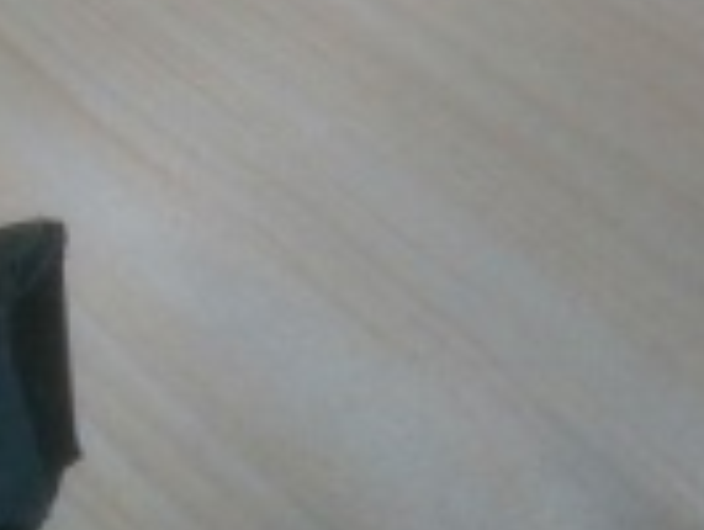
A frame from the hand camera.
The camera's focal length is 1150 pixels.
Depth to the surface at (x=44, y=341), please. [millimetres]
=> Its depth is about 89 millimetres.
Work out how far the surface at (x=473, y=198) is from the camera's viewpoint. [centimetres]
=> The depth is 15.0 centimetres.
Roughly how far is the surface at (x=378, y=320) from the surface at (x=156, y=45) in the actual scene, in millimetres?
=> Approximately 54 millimetres.
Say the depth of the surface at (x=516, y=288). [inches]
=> 5.6 inches.
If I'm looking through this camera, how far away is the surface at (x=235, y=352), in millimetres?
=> It's 139 millimetres away.
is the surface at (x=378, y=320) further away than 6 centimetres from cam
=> yes
